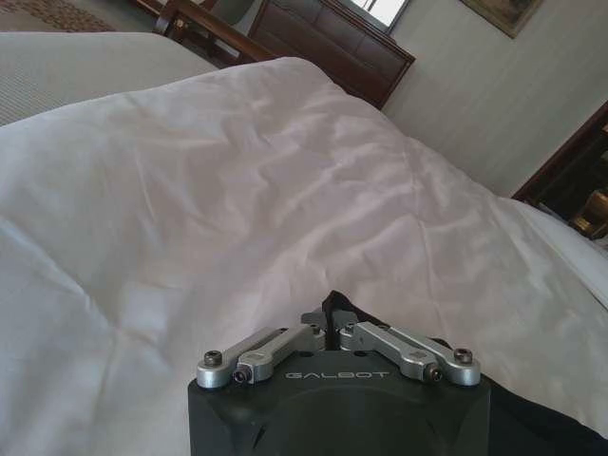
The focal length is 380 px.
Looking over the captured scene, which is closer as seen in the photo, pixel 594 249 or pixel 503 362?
pixel 503 362

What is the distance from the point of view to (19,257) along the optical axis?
0.203 meters

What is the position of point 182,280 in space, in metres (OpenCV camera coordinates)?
(-0.095, 0.037, 0.289)

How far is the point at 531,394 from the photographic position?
445 millimetres

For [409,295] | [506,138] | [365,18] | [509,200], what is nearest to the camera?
[409,295]

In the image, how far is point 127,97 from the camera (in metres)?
0.424

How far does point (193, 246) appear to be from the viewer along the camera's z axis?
1.052 ft

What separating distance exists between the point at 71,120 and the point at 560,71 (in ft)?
12.197

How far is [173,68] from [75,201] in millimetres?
1088

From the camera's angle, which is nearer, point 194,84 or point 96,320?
point 96,320

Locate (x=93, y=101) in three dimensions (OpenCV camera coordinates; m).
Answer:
(-0.217, -0.135, 0.380)

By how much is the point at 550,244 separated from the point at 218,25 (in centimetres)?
145.3

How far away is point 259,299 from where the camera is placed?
0.317 meters

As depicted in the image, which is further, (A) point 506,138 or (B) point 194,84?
(A) point 506,138

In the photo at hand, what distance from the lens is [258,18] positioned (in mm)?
2689

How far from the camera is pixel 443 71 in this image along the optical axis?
3.119m

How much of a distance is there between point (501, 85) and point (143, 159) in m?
3.501

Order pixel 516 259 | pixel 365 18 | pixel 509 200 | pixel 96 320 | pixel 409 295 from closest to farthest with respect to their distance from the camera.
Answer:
pixel 96 320 → pixel 409 295 → pixel 516 259 → pixel 509 200 → pixel 365 18

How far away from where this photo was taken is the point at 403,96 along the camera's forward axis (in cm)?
325.0

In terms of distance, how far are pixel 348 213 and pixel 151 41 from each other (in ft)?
3.647

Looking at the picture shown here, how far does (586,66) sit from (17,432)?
154.76 inches

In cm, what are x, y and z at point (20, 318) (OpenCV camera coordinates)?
(-14.8, 4.4, 19.2)

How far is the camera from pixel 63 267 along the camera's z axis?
220 mm
